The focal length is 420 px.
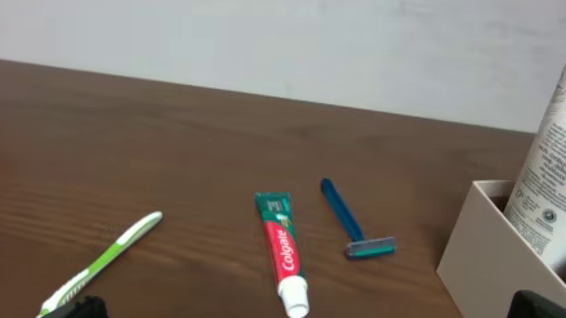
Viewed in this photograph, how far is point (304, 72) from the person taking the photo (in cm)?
60.1

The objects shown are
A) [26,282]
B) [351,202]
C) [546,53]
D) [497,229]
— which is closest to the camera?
[497,229]

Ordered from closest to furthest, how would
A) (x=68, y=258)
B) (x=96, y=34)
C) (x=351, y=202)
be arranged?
(x=68, y=258)
(x=351, y=202)
(x=96, y=34)

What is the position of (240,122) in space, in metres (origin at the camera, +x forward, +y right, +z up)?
(0.546, -0.054, 0.046)

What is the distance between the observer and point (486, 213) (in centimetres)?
28.1

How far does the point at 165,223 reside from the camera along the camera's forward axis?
0.369 m

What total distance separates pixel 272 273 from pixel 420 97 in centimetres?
38.1

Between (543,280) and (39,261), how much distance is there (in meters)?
0.344

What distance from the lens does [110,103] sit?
56.5cm

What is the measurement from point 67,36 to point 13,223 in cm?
36.7

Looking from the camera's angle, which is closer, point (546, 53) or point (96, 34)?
point (546, 53)

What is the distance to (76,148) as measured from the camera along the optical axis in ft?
1.513

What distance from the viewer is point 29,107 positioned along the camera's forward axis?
1.752 ft

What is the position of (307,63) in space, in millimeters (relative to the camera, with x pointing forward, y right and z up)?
(593, 35, 134)

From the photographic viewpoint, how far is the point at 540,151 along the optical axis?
249mm

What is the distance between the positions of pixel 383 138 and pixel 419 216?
0.162 metres

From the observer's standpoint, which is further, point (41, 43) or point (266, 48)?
point (41, 43)

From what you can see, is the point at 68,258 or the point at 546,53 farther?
the point at 546,53

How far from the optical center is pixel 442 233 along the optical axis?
387 mm

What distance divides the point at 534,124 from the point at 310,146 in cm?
34.3

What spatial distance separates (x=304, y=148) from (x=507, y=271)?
0.934 feet

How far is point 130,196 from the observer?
15.67 inches

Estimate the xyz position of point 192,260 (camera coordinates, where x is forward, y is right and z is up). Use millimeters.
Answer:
(334, -71, -81)
